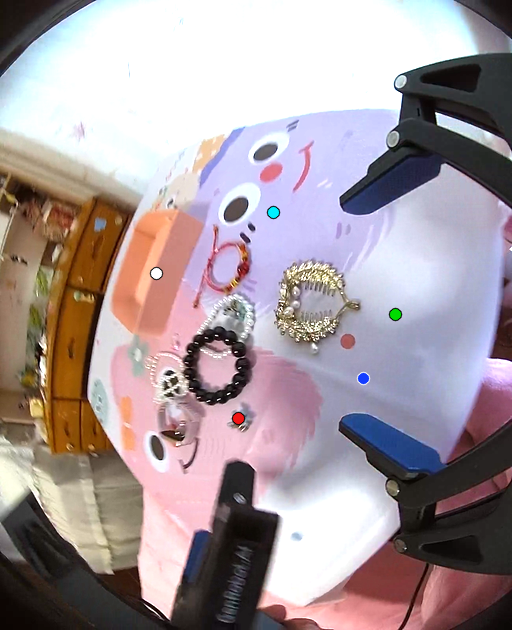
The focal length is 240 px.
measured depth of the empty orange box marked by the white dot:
10.9 inches
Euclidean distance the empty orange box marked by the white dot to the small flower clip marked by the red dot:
7.9 inches
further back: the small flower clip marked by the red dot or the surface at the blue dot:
the small flower clip marked by the red dot
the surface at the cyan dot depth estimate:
10.0 inches
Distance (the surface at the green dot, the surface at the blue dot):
2.3 inches
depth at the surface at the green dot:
6.9 inches
